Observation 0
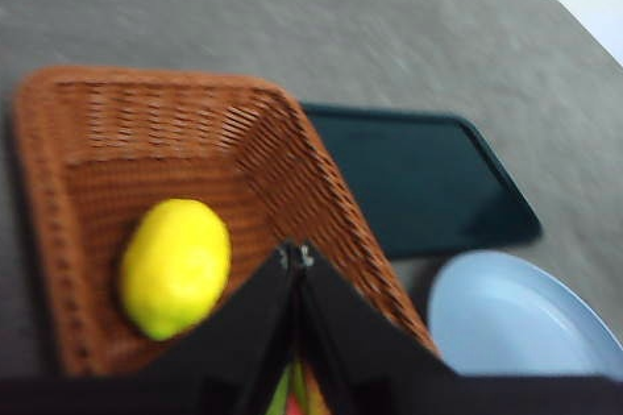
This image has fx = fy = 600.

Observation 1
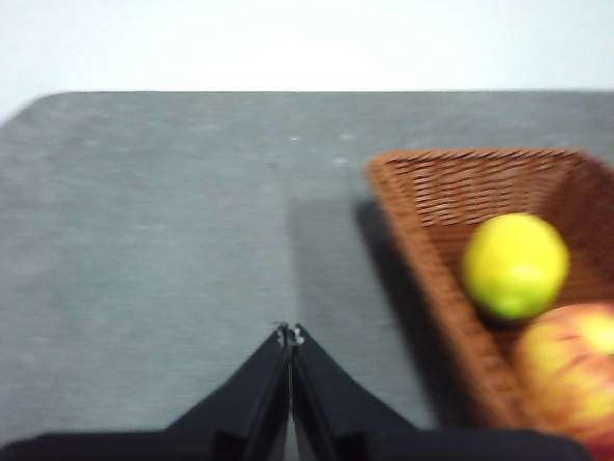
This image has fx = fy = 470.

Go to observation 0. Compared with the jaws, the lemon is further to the left in the image.
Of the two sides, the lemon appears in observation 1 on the right.
